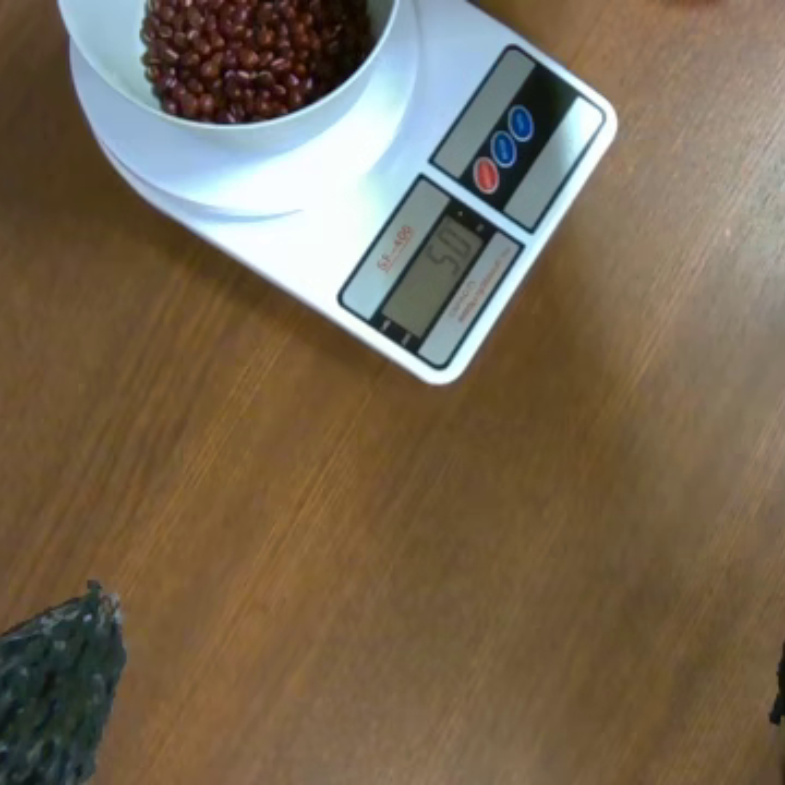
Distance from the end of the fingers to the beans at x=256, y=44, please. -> 10.1 in, roughly.
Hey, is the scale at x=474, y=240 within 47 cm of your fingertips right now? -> yes
